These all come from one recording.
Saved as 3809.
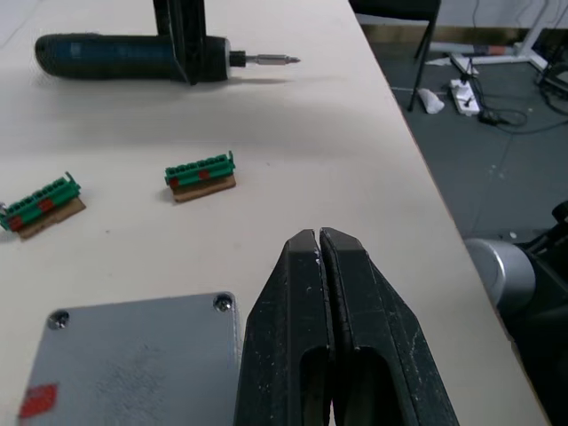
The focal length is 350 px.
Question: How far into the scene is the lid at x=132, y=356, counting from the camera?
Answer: The distance from the camera to the lid at x=132, y=356 is 117 millimeters.

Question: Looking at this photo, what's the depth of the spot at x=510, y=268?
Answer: The spot at x=510, y=268 lies at roughly 329 millimeters from the camera.

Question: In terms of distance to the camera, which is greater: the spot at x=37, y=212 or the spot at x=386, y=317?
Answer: Of the spot at x=37, y=212 and the spot at x=386, y=317, the more remote from the camera is the spot at x=37, y=212.

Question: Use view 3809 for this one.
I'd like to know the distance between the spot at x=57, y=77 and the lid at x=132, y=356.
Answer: The spot at x=57, y=77 and the lid at x=132, y=356 are 317 millimeters apart.

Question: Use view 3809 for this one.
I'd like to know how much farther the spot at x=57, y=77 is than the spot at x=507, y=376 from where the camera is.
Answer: Along the optical axis, the spot at x=57, y=77 is offset behind the spot at x=507, y=376 by 162 millimeters.

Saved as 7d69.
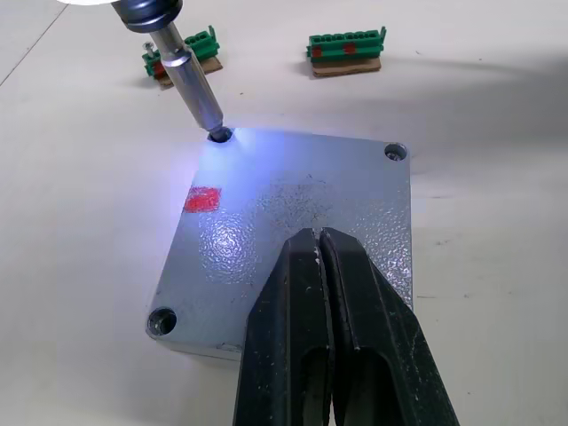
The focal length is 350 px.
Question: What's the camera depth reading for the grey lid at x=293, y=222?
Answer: Seen from the camera, the grey lid at x=293, y=222 lies at a depth of 110 millimeters.

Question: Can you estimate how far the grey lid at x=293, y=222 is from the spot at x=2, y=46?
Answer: From the spot at x=2, y=46 to the grey lid at x=293, y=222 it is 276 millimeters.

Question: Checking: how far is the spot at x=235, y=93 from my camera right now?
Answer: The range from the camera to the spot at x=235, y=93 is 211 millimeters.

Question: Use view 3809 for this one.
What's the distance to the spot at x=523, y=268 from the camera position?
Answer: As far as I can tell, the spot at x=523, y=268 is 329 millimeters from the camera.

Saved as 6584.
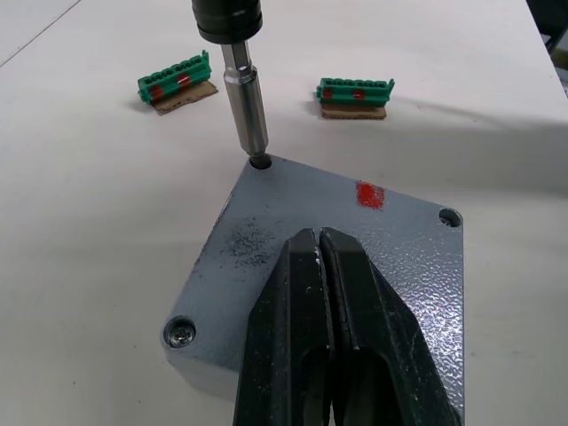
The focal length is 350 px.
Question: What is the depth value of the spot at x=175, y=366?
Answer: Along the camera's viewing axis, the spot at x=175, y=366 is 93 millimeters out.

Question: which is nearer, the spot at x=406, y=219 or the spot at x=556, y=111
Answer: Measured from the camera, the closer of the spot at x=406, y=219 and the spot at x=556, y=111 is the spot at x=406, y=219.

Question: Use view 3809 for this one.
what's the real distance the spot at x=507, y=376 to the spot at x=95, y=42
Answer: The distance from the spot at x=507, y=376 to the spot at x=95, y=42 is 372 millimeters.

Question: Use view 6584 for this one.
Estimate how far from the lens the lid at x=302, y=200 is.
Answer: Relative to the camera, the lid at x=302, y=200 sits at a depth of 109 millimeters.

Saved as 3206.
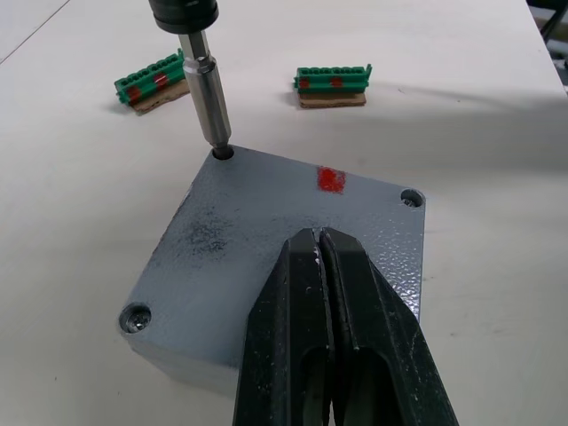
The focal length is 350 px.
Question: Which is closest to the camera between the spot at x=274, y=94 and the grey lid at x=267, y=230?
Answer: When the spot at x=274, y=94 and the grey lid at x=267, y=230 are compared by distance to the camera, the closer is the grey lid at x=267, y=230.

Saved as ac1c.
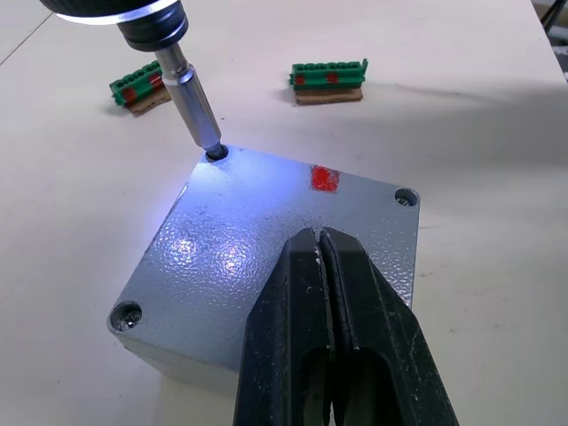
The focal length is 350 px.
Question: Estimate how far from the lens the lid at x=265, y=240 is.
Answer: The distance from the camera to the lid at x=265, y=240 is 103 millimeters.

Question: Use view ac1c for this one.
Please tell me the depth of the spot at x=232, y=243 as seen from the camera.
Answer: From the lens, the spot at x=232, y=243 is about 102 millimeters away.

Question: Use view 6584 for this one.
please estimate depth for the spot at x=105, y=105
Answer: The camera is separated from the spot at x=105, y=105 by 209 millimeters.

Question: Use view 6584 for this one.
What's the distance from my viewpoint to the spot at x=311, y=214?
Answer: As far as I can tell, the spot at x=311, y=214 is 107 millimeters from the camera.

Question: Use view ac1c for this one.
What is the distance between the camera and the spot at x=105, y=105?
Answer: The z-distance from the camera to the spot at x=105, y=105 is 216 millimeters.

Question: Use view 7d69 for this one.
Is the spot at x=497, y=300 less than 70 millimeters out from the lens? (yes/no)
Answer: No.

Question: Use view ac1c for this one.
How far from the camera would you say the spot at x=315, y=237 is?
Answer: Looking through the camera, the spot at x=315, y=237 is about 100 millimeters away.

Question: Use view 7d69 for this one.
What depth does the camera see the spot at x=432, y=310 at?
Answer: From where the picture was taken, the spot at x=432, y=310 is about 133 millimeters away.

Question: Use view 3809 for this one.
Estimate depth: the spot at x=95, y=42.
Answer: The spot at x=95, y=42 appears at a camera distance of 293 millimeters.

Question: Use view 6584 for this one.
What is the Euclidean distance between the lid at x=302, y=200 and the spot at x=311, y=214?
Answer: The distance separating the lid at x=302, y=200 and the spot at x=311, y=214 is roughly 6 millimeters.

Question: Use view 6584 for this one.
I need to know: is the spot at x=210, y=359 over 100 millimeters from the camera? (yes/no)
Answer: No.

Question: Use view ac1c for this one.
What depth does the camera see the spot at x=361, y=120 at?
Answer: The distance between the lens and the spot at x=361, y=120 is 211 millimeters.

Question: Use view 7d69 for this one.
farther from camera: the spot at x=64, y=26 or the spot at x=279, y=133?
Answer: Looking at the spot at x=64, y=26 and the spot at x=279, y=133, the one further back is the spot at x=64, y=26.

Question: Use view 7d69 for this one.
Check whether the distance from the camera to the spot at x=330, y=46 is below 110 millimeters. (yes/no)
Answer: No.

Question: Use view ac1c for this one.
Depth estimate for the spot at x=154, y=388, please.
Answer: The spot at x=154, y=388 lies at roughly 122 millimeters from the camera.

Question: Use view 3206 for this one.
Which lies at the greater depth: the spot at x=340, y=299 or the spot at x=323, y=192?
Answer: Given the spot at x=340, y=299 and the spot at x=323, y=192, the farther one from the lens is the spot at x=323, y=192.

